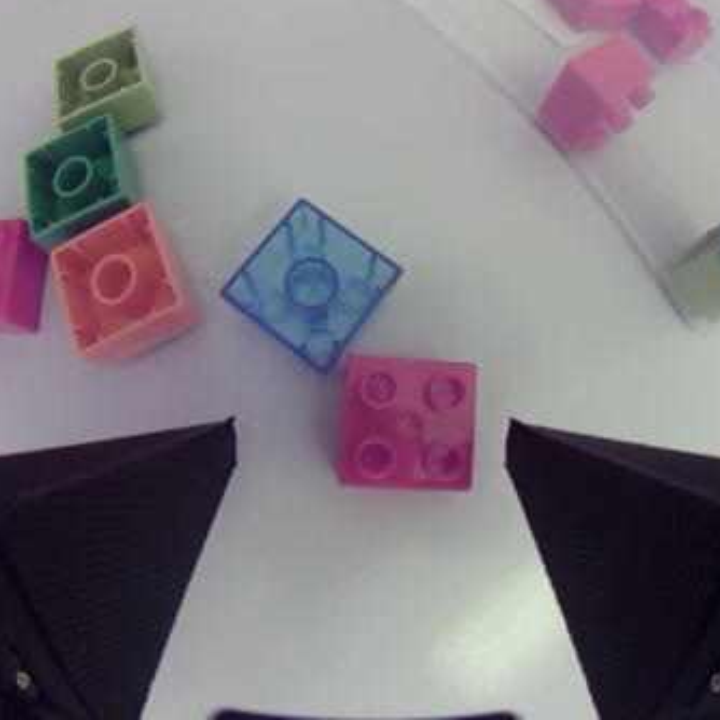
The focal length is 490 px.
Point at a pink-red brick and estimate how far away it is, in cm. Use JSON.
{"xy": [408, 419], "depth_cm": 11.1}
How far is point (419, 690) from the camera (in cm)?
11.0
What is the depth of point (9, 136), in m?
0.141
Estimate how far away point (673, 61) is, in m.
0.177
